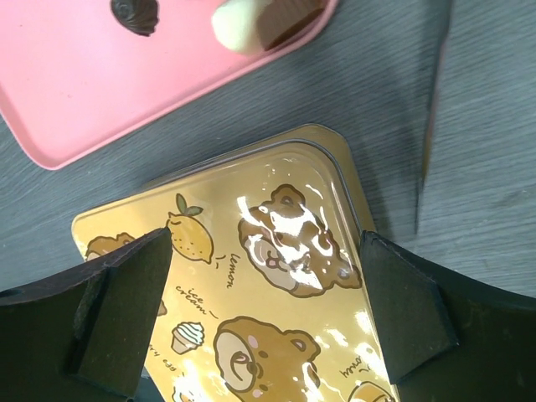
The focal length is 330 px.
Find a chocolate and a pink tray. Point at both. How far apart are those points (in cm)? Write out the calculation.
Chocolate: pixel (136, 16), depth ~ 19.3 cm
Pink tray: pixel (85, 81), depth ~ 24.6 cm
Gap in the image plane ~ 6.4 cm
Depth gap = 24.6 - 19.3 = 5.3 cm
Distance = sqrt(gap in the image plane**2 + depth gap**2) = sqrt(6.4**2 + 5.3**2) = 8.3 cm
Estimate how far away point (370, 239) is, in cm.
13.6
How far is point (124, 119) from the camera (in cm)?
24.5
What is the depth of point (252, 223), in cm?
16.5
